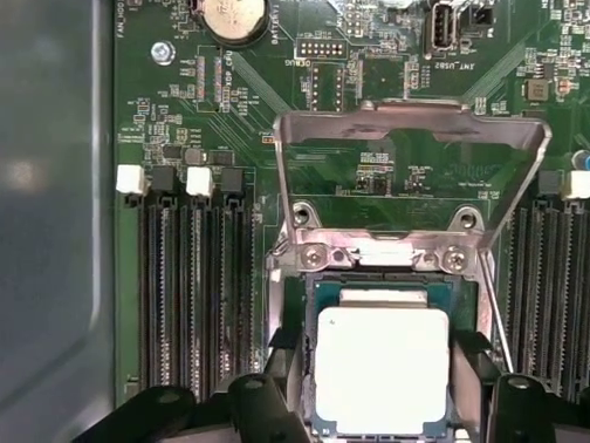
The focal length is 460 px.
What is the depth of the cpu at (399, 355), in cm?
14.6
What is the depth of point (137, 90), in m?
0.153
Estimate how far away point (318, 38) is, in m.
0.153
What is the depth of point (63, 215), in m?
0.132
